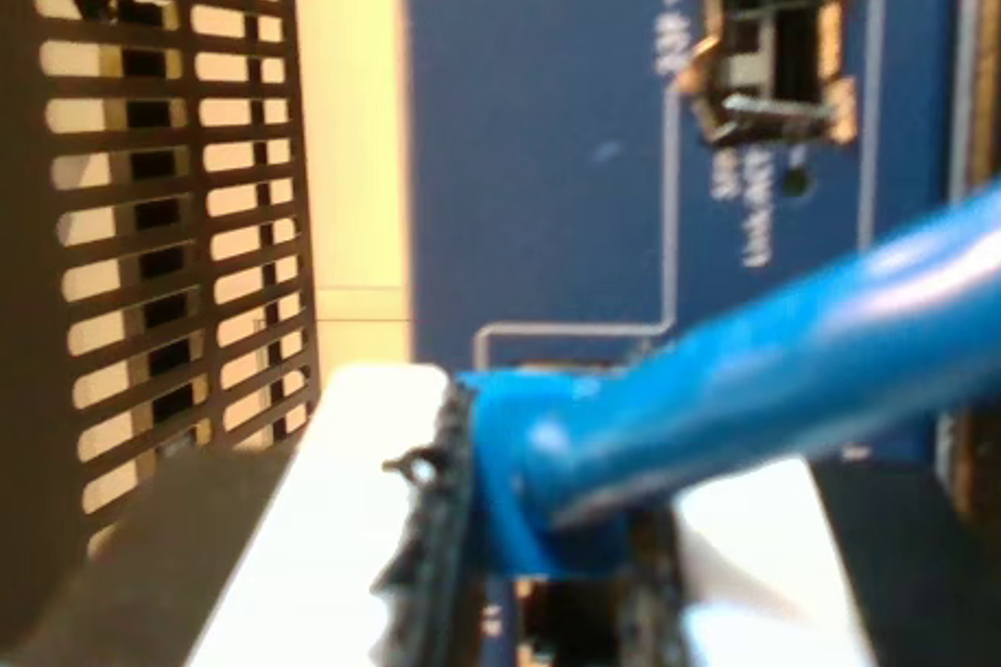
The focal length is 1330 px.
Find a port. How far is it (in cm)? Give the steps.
Position in the image: (763, 79)
Opposite edges: (705, 34), (843, 31)
Apparent size = sqrt((843 - 705)**2 + (34 - 31)**2) = 138 px
Real size ~ 1.0 cm
Distance = focal length * real size / apparent size = 1330 * 1.0 / 138 = 9.6 cm
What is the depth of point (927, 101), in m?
0.102
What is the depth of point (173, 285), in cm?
39.6
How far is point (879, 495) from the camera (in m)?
0.091
